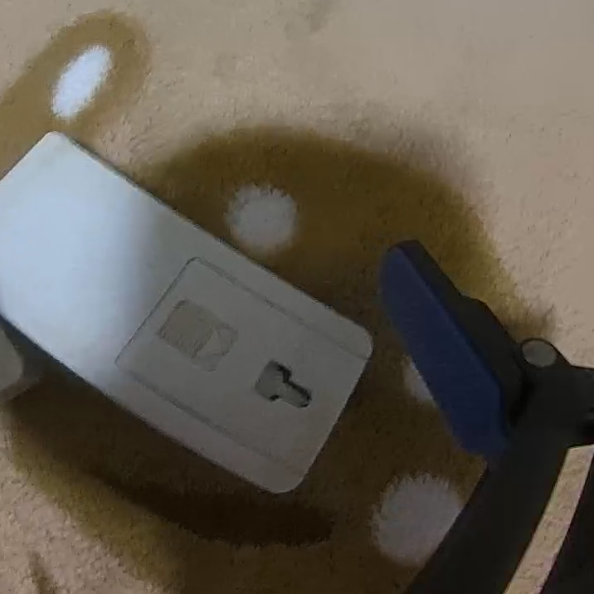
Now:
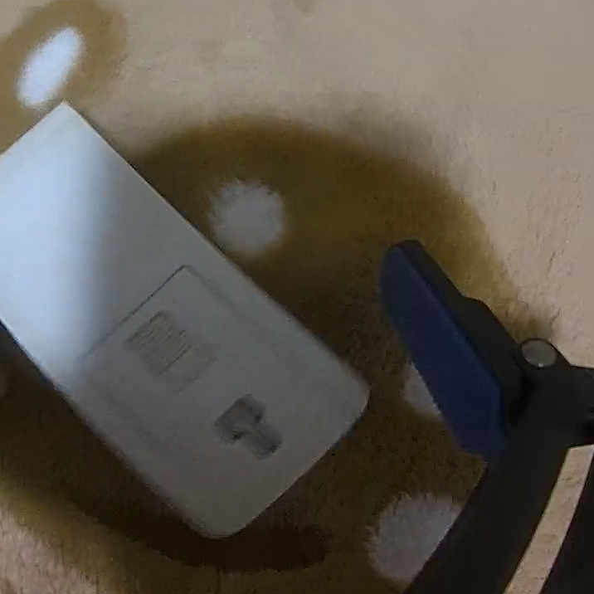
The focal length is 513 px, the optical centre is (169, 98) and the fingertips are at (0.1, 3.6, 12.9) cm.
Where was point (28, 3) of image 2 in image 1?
[58, 22]
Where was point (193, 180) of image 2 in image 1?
[210, 186]
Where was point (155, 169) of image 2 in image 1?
[174, 176]
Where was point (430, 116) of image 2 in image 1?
[432, 122]
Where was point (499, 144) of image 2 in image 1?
[499, 147]
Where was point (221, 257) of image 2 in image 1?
[236, 254]
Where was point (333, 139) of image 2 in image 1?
[339, 146]
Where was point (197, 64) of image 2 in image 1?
[214, 78]
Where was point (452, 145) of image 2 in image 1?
[453, 149]
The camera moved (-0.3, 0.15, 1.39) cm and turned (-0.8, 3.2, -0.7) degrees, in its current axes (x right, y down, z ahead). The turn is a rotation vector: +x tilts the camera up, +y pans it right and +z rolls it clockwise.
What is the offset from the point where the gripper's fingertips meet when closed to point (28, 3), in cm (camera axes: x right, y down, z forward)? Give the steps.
In image 1: (58, 22)
Lens distortion: small
Corrected for the turn = (58, 22) rotated by (0.8, -3.2, 0.7) degrees = (28, 12)
Disparity in y = 12 - 3 = 9 px, too small to triangulate
Depth ≈ 17.7 cm
Right of the camera ≈ -5.1 cm
Down from the camera ≈ -3.4 cm
Offset = (right, down, depth) - fingertips = (-5.1, -3.4, 17.7) - (0.1, 3.6, 12.9) = (-5.2, -7.0, 4.8) cm
Between the fingers? no
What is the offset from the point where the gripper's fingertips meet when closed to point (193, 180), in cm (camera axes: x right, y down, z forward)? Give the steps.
In image 1: (210, 186)
Lens distortion: small
Corrected for the turn = (210, 186) rotated by (0.8, -3.2, 0.7) degrees = (180, 179)
Disparity in x = 180 - 193 = -13 px
Pixels from centre = 180 - 169 = 11 px
Depth = (focal length * move right - pixels from centre * move ahead) / disparity = (513 * (-0.3) - 11 * 1.39) / (-13) = (-153.9 - 15.29) / (-13) = -169.19 / (-13) = 13.0 cm
Right of the camera = (x - centre x) * depth / focal length = (193 - 169) * 13.0 / 513 = 0.6 cm
Down from the camera = (y - centre y) * depth / focal length = (180 - 98) * 13.0 / 513 = 2.1 cm
Offset = (right, down, depth) - fingertips = (0.6, 2.1, 13.0) - (0.1, 3.6, 12.9) = (0.5, -1.5, 0.1) cm
Between the fingers? maybe
